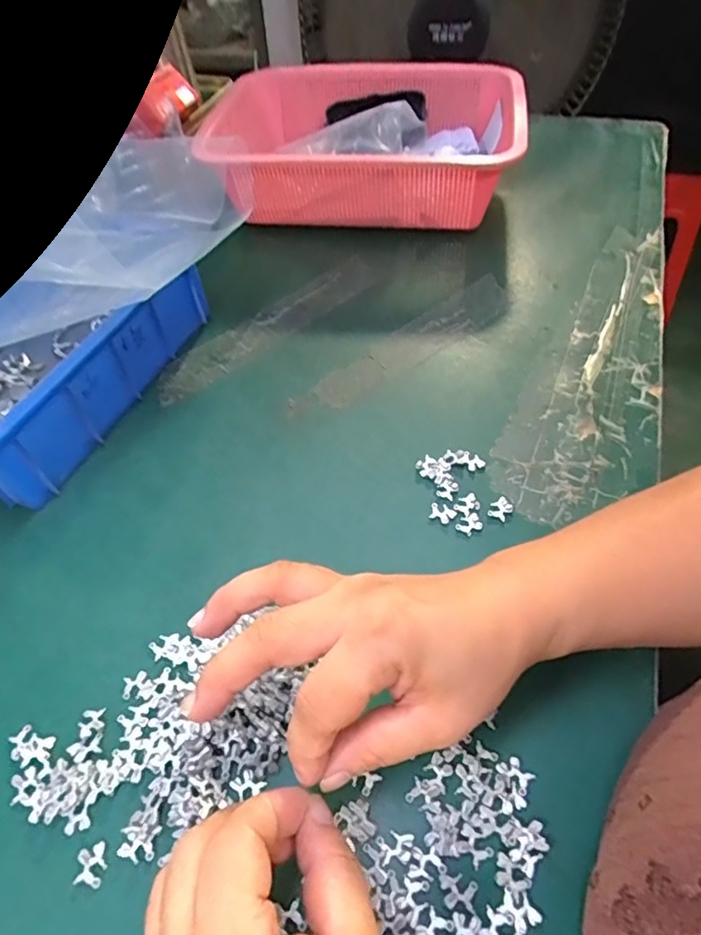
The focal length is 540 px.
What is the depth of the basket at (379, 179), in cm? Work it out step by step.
Edges: (193, 144), (529, 142)
Actual size ≈ 33.7 cm
Size in pixels = √((529 - 193)² + (144 - 142)²) = 336 px
Depth = focal length · actual size / size in pixels = 540 · 33.7 / 336 = 54.2 cm
